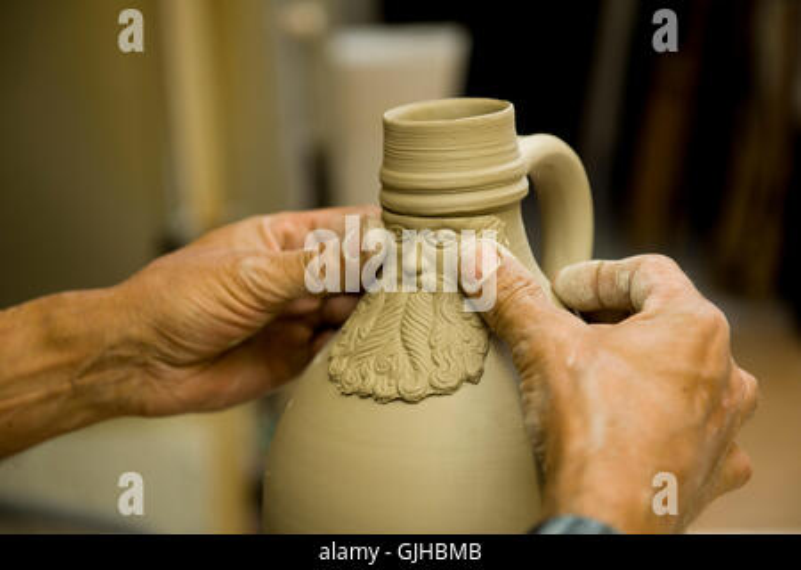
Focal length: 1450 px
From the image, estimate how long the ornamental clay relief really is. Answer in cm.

About 9.7 centimeters, I think.

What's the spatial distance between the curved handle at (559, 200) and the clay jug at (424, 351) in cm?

I get 14.3 centimeters.

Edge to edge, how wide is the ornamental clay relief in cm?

6.4 centimeters, roughly.

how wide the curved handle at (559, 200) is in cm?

2.7 centimeters or so.

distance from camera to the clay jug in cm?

Approximately 66.9 centimeters.

